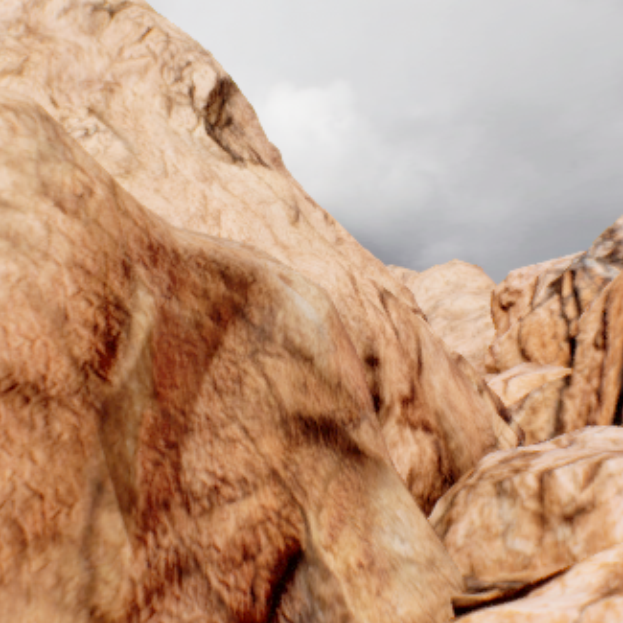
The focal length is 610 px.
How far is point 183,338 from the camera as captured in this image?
6.36m

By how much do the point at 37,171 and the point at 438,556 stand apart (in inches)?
244

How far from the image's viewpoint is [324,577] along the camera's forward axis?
6105 millimetres

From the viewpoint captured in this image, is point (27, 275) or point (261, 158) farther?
point (261, 158)

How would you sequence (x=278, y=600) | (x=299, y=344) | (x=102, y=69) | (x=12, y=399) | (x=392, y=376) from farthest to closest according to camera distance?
(x=102, y=69) > (x=392, y=376) > (x=299, y=344) > (x=278, y=600) > (x=12, y=399)

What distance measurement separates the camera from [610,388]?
2232cm

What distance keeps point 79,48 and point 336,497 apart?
11.4 m

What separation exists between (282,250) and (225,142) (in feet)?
11.0

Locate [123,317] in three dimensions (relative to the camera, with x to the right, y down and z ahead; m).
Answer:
(-1.58, 0.02, 5.28)

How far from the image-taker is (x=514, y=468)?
9.02 meters

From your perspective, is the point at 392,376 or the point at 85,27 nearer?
the point at 392,376

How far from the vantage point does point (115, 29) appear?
1379cm

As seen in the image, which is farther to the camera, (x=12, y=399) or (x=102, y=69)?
(x=102, y=69)

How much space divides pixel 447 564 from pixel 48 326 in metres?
5.56

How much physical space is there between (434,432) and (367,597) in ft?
15.6

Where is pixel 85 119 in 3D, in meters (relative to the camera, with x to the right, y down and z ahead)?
(-4.63, -3.98, 12.48)

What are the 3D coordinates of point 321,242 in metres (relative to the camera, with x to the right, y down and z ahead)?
(0.23, -1.59, 13.63)

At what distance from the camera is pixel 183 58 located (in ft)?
46.3

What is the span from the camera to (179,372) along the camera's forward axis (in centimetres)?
607

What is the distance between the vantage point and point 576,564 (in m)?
6.41

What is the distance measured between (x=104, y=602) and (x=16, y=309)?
2.14 m

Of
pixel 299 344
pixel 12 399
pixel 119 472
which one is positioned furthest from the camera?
pixel 299 344

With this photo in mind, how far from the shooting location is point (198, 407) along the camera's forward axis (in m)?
6.27
